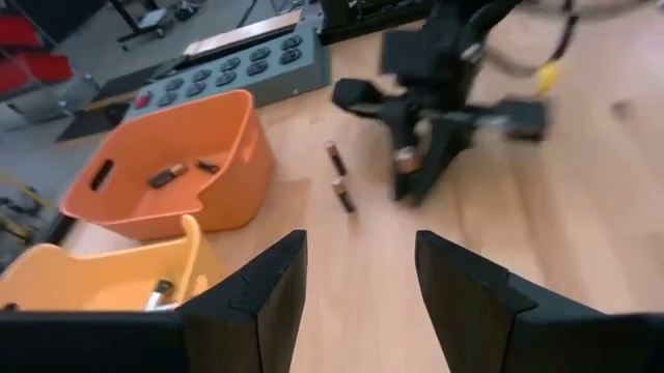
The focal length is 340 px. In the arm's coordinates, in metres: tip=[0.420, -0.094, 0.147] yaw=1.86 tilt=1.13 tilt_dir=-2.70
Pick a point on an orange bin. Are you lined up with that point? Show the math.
Orange bin: pixel (209, 130)
Going straight down, the gripper lands at: (422, 371)
Error right in the picture ≈ -0.203 m
Error up in the picture ≈ 0.269 m
Picture right, in the arm's axes = (cos(yaw), sin(yaw)) = (cos(1.86), sin(1.86)) = (-0.285, 0.958)
Picture up, in the arm's axes = (-sin(yaw), cos(yaw)) = (-0.958, -0.285)
Move = error right × picture right + error up × picture up = -0.203 × (-0.285, 0.958) + 0.269 × (-0.958, -0.285) = (-0.200, -0.271) m
New position = tip + move = (0.420, -0.094) + (-0.200, -0.271) = (0.220, -0.365) m
Distance to move = √((-0.200)² + (-0.271)²) = 0.337 m
Lined up (within 0.02 m)? 0.337 ≥ 0.02, so no
